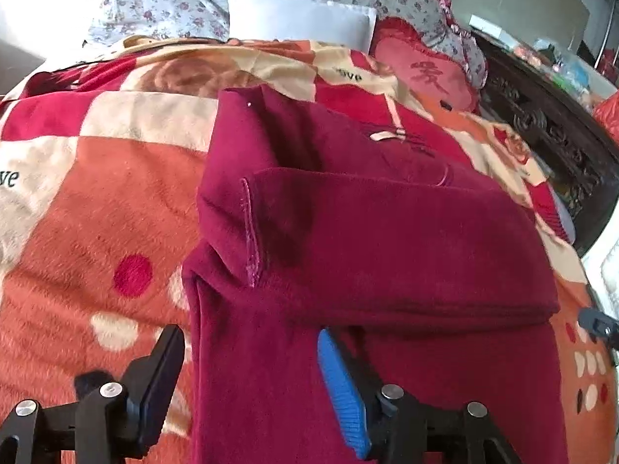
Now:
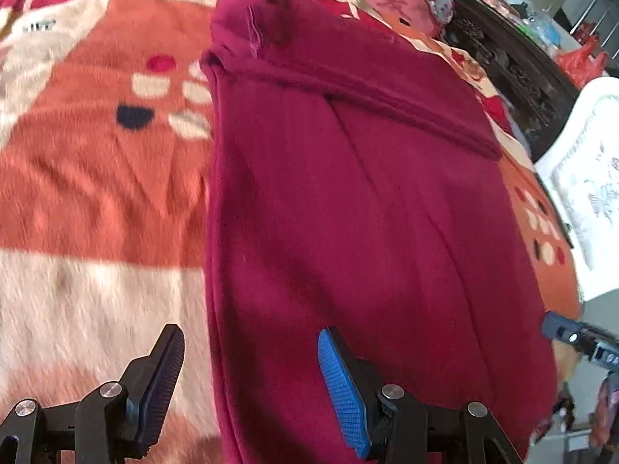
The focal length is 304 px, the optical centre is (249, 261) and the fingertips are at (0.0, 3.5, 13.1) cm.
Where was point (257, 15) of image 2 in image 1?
[257, 198]
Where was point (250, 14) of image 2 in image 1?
[248, 199]
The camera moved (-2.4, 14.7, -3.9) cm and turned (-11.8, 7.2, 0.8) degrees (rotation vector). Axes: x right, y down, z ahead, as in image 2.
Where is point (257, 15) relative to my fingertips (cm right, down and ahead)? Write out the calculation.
Match in image 1: (257, 198)
Lens distortion: too large to triangulate
Depth ≈ 20.8 cm
Right of the camera ≈ 0.7 cm
Down from the camera ≈ -22.1 cm
From the fingertips = (right, down, depth) - fingertips = (0.7, -22.1, 20.8) - (0.0, 3.5, 13.1) = (0.7, -25.6, 7.7) cm
Is that point where the fingertips would close? no
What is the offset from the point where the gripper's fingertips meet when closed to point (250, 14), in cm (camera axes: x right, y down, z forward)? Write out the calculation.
Match in image 1: (248, 199)
Lens distortion: too large to triangulate
Depth ≈ 20.7 cm
Right of the camera ≈ 0.1 cm
Down from the camera ≈ -22.2 cm
From the fingertips = (right, down, depth) - fingertips = (0.1, -22.2, 20.7) - (0.0, 3.5, 13.1) = (0.1, -25.7, 7.6) cm
Is that point where the fingertips would close? no
